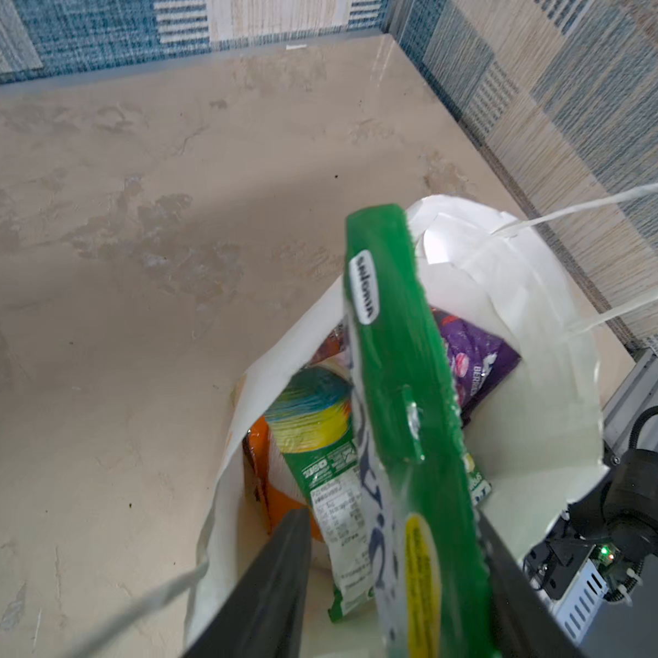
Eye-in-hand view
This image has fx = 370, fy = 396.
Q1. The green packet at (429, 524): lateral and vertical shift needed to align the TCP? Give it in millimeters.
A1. 10 to the right / 17 up

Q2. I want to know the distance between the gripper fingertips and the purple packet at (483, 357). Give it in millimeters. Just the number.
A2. 196

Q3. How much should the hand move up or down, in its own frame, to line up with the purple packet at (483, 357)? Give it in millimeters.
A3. 60 down

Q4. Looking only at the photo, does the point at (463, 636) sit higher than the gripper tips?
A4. no

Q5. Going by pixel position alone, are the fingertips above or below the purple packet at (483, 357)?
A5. below

